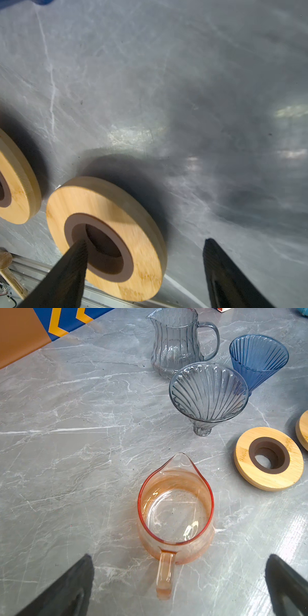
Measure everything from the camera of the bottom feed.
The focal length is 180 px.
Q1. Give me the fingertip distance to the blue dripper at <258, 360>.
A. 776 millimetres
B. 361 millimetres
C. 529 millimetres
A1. B

